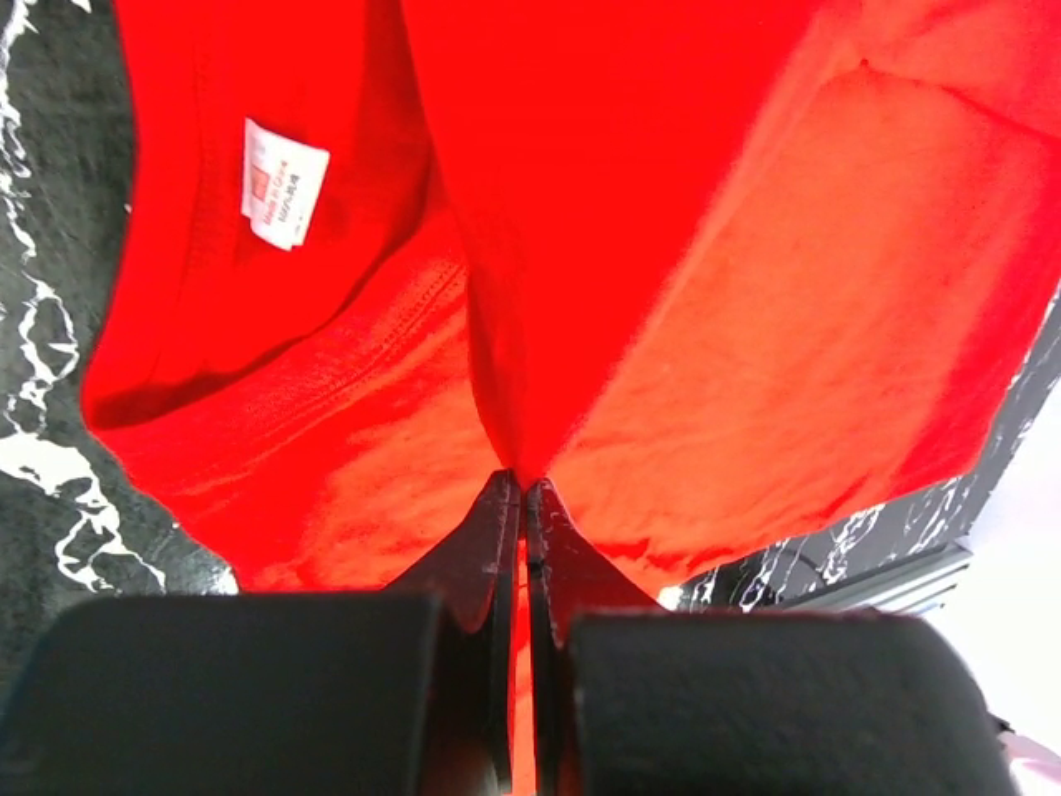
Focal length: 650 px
Q: Estimate the white neck label's real width, not how big it looks in the image.
A: Approximately 0.019 m
